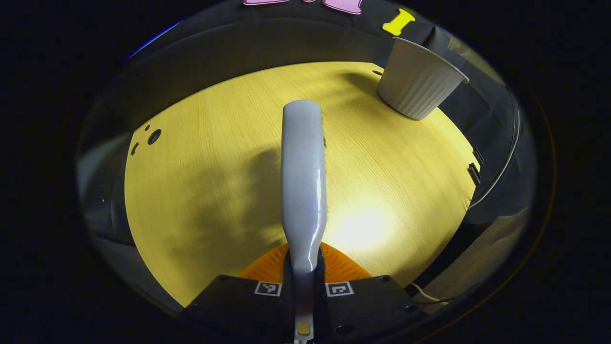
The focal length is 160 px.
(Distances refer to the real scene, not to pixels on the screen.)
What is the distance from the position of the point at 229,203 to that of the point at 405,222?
0.25 m

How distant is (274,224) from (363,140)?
19.4 cm

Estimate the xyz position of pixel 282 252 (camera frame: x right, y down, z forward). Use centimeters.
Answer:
(-2.1, 7.9, 12.2)

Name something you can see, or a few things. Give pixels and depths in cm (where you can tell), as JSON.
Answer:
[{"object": "white ribbed plastic garbage bin", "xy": [417, 83]}, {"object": "yellow wood-grain desktop", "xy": [205, 191], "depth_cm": 17.7}]

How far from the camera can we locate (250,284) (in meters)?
0.07

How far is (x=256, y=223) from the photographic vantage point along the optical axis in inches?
6.64

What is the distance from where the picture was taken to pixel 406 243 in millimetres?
169

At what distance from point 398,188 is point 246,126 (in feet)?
0.86

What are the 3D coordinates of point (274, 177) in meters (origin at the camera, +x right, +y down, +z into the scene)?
(-0.040, 0.004, 0.193)

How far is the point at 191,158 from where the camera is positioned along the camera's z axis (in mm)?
191

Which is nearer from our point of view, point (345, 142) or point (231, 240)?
point (231, 240)

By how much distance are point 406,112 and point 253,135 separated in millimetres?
330

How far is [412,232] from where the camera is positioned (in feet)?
0.58

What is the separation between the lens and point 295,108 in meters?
0.13

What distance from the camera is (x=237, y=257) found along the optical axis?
149mm

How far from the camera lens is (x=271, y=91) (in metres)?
0.26

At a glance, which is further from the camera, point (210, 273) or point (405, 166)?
point (405, 166)
